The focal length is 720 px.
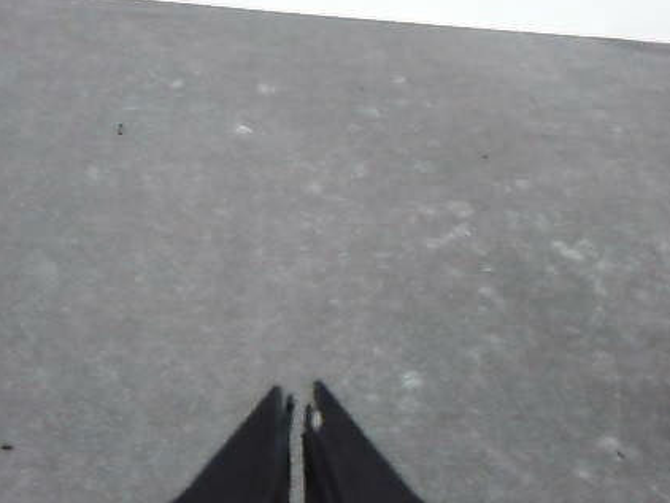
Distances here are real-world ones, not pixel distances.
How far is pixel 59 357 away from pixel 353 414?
0.12 meters

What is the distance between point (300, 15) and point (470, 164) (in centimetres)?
30.9

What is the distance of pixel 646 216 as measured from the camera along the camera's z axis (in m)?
0.44

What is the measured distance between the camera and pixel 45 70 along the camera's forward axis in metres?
0.51

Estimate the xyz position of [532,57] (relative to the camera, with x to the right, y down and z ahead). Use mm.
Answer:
(181, -178, 671)

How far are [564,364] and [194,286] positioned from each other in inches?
6.57

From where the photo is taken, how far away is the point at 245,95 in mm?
520

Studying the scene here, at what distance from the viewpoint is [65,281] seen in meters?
0.32

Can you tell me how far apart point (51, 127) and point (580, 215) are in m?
0.33

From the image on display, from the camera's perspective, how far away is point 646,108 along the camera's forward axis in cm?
59.5

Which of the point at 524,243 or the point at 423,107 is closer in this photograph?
the point at 524,243

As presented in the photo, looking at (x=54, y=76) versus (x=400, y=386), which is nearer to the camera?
(x=400, y=386)

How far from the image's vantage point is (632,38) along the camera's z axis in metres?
0.74

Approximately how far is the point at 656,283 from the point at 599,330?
0.202 ft

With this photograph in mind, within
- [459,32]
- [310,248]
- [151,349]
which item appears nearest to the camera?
[151,349]

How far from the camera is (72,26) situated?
1.956 feet

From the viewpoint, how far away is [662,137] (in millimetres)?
550

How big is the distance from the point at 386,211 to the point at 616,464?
0.600 feet

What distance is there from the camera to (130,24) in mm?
618

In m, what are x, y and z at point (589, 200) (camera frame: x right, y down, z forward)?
(0.155, -0.031, 0.451)

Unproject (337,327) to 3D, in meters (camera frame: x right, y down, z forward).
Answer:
(0.001, 0.034, 0.319)

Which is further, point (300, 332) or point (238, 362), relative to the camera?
point (300, 332)

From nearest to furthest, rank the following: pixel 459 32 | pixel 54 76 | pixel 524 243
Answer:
pixel 524 243
pixel 54 76
pixel 459 32
